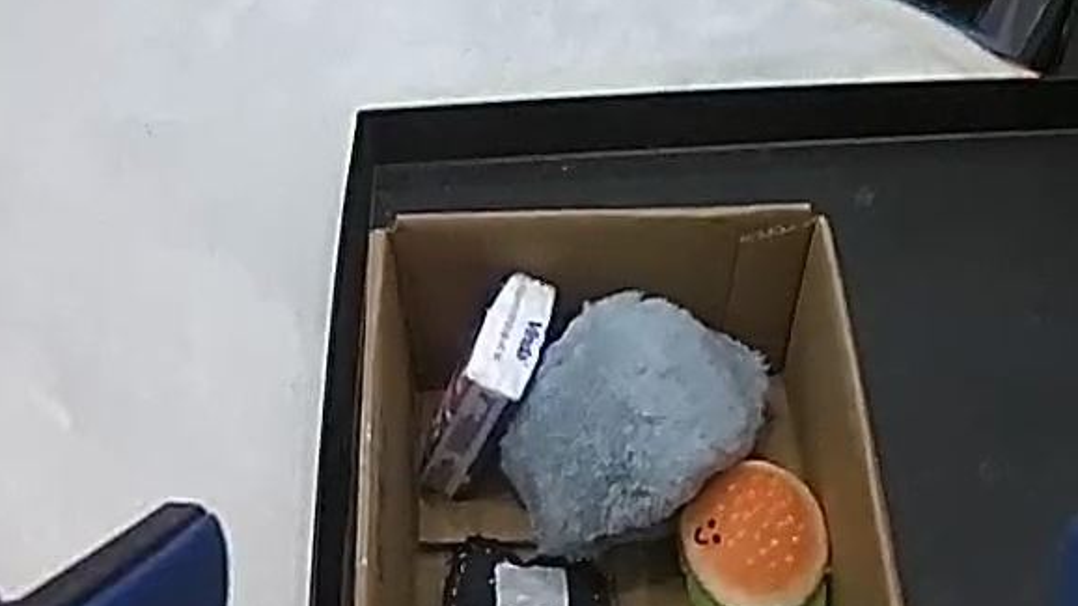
The fluffy blue plush seen at x=640, y=405 wider than 13cm?

no

To drag the fluffy blue plush seen at x=640, y=405 across to the cardboard box seen at x=754, y=269, does it go up or down in the image?

up

